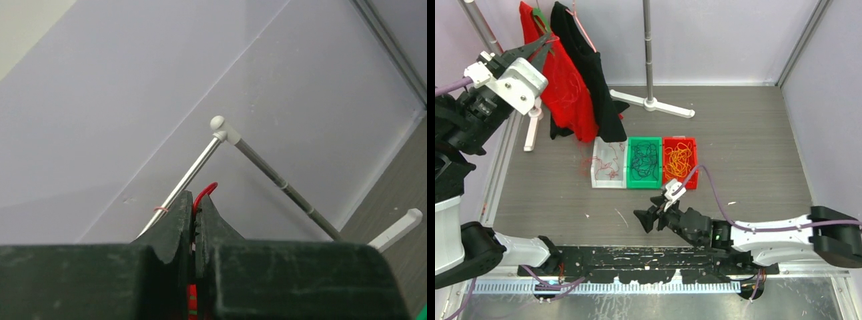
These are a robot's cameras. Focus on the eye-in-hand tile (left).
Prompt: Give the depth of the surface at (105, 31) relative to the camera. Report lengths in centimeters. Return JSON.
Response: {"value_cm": 63.2}

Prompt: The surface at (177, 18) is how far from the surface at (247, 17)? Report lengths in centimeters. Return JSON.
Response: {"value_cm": 18.8}

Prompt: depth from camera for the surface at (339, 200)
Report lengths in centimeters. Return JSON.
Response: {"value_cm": 91.3}

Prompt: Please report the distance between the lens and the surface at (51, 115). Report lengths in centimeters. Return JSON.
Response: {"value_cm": 61.6}

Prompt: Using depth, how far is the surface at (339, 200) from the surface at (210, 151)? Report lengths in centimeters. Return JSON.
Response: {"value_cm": 56.1}

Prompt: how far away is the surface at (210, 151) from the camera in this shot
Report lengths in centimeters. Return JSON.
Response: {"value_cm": 54.3}

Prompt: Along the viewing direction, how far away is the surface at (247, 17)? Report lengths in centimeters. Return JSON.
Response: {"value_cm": 75.2}

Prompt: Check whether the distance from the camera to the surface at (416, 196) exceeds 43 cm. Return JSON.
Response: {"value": true}

